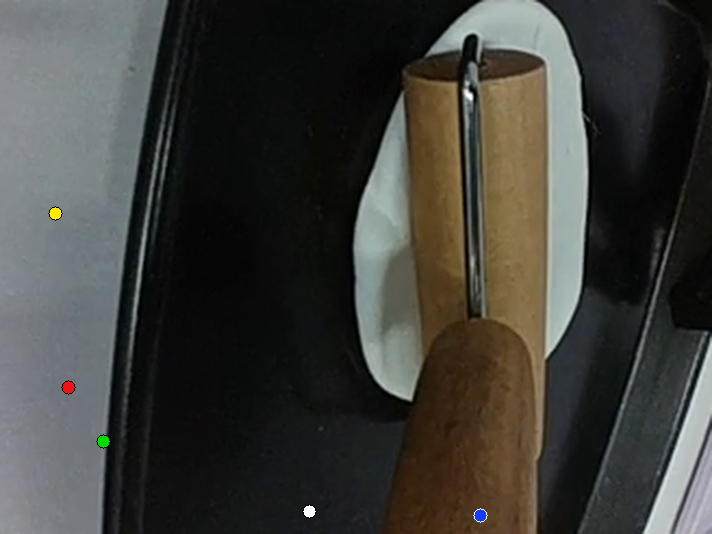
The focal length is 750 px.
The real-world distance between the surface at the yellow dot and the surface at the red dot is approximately 34 mm.
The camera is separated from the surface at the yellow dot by 123 mm.
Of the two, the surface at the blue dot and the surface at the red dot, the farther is the surface at the red dot.
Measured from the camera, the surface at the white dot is 188 mm away.
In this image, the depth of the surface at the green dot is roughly 143 mm.
